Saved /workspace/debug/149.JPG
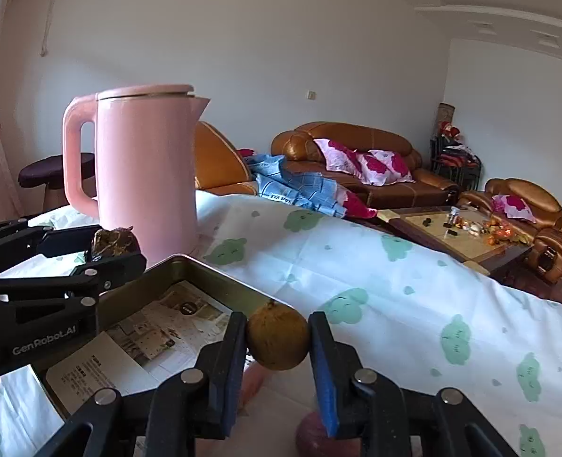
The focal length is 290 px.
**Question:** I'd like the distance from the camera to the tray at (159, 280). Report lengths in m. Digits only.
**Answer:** 0.29

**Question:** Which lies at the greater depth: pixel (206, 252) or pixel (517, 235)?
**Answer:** pixel (517, 235)

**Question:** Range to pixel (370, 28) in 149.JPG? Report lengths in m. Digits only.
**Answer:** 2.69

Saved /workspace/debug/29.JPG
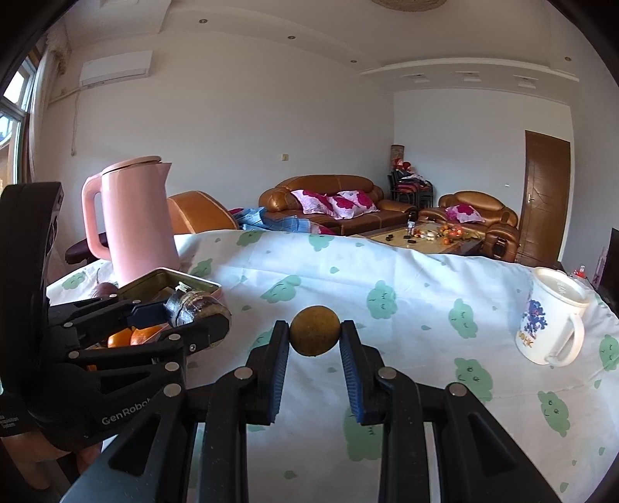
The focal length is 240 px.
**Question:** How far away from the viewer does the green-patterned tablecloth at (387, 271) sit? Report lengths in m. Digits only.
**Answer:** 0.34

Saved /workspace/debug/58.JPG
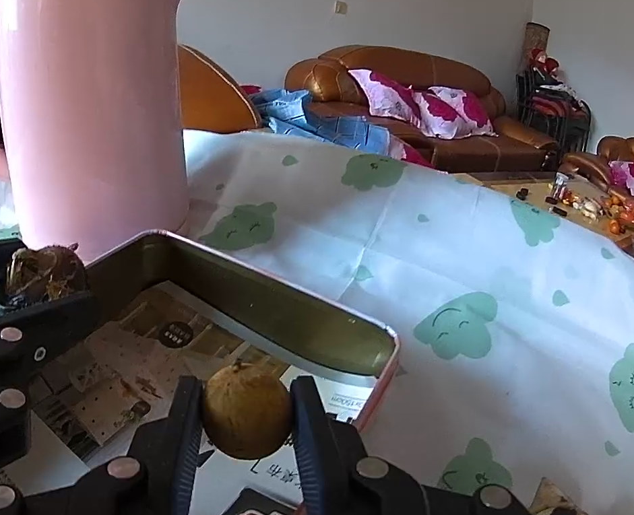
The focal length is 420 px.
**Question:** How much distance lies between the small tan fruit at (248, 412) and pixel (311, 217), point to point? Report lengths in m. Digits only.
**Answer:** 0.22

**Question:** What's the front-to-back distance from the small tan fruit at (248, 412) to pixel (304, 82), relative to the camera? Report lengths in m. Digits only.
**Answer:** 2.25

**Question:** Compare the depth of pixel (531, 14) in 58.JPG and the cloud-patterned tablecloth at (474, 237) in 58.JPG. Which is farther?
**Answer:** pixel (531, 14) in 58.JPG

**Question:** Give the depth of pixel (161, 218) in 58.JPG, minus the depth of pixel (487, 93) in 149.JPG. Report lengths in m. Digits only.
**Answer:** -2.79

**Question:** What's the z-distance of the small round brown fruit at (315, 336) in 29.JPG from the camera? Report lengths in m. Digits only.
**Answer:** 0.11

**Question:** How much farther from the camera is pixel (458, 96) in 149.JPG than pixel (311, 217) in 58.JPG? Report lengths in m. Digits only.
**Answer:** 3.18

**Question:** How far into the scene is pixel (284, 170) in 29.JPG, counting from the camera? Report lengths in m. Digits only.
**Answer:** 2.82

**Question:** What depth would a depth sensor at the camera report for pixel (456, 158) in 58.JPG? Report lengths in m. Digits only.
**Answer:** 2.24

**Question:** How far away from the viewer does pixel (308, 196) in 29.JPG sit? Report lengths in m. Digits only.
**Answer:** 2.48

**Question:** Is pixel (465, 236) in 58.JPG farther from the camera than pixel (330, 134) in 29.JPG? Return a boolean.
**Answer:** false

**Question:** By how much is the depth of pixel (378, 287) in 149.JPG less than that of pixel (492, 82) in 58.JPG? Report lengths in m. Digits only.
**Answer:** 3.16

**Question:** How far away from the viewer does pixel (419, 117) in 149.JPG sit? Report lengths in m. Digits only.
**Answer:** 3.59

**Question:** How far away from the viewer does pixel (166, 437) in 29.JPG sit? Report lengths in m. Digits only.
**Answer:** 0.04

